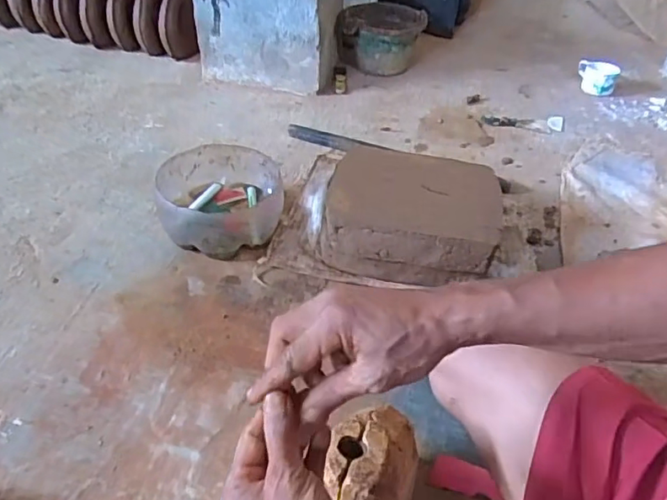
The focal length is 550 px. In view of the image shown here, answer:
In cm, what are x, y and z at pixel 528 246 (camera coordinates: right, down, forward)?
(39.0, -0.8, 107.5)

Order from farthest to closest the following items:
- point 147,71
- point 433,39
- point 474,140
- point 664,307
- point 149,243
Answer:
1. point 433,39
2. point 147,71
3. point 474,140
4. point 149,243
5. point 664,307

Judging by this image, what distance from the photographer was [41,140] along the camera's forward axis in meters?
1.318

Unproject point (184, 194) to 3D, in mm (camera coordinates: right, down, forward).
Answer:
(-310, -117, 1152)

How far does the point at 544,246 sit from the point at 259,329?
23.47 inches

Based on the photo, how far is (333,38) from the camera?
1.556 meters

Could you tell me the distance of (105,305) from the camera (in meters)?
0.957

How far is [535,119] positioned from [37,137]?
126.5 centimetres

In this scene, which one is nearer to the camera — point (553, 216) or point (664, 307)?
point (664, 307)

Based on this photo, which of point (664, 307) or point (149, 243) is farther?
point (149, 243)

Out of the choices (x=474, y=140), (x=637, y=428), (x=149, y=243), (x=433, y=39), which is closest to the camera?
(x=637, y=428)

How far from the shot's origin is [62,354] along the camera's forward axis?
0.876m

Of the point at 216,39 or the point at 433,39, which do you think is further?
the point at 433,39

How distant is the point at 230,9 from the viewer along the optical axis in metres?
1.455

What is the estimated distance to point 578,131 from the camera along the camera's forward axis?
4.748 feet

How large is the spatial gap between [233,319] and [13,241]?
467 millimetres

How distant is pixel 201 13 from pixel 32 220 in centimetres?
74.3

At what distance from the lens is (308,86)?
1.547m

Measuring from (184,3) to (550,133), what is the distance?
1058 millimetres

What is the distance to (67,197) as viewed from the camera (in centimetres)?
116.2

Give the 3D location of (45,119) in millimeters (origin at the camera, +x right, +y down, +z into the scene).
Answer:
(-716, -327, 1396)

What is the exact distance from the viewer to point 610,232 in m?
1.134

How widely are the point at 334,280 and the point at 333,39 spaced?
858mm
